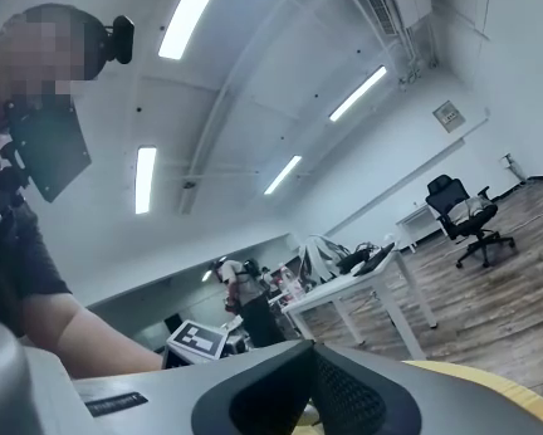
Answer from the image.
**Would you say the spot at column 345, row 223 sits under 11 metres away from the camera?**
yes

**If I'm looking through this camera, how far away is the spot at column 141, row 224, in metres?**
It's about 3.981 metres away.

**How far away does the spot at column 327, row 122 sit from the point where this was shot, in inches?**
The spot at column 327, row 122 sits about 153.1 inches away.

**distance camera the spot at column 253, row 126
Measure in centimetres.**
Close to 352.2 centimetres.

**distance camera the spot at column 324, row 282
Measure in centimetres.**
Close to 149.1 centimetres.

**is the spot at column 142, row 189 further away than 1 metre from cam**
yes

